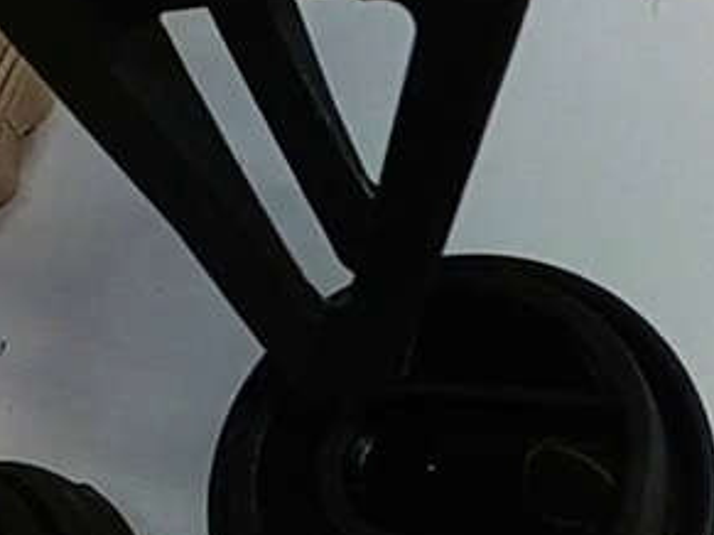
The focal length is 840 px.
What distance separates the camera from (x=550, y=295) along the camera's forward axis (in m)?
0.14

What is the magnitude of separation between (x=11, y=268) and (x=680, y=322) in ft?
0.85

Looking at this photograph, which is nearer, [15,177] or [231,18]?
[231,18]

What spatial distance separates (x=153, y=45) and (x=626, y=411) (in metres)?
0.09

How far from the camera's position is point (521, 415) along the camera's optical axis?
5.31 inches

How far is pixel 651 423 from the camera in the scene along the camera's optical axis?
0.403ft

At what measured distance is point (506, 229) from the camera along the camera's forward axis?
0.862ft

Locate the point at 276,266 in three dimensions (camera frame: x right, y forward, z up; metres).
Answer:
(-0.011, 0.112, 0.000)

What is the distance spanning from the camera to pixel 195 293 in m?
0.29

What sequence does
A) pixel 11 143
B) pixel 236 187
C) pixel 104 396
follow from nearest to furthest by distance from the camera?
pixel 236 187 → pixel 104 396 → pixel 11 143

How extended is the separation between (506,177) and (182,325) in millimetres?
122

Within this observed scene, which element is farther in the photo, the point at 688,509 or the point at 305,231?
the point at 305,231

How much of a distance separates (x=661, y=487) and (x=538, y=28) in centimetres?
21.2

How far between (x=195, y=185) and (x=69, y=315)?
0.737 feet

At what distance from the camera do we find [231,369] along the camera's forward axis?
27.4cm

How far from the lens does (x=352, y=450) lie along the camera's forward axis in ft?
0.46

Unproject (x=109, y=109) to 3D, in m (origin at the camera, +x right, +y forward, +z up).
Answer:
(-0.030, 0.095, 0.019)

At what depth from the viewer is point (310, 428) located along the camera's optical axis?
14.7 centimetres

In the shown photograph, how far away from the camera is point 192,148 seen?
10.2 centimetres

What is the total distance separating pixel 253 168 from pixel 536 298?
18.6cm

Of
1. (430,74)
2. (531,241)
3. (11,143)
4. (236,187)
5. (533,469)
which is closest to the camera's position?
(430,74)

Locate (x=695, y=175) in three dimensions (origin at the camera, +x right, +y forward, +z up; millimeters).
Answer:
(107, 249, 29)

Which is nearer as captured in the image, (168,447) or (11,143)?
(168,447)
